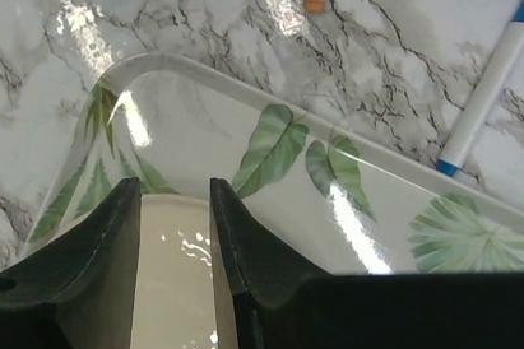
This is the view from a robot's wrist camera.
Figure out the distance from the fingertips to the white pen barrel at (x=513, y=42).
22.9 centimetres
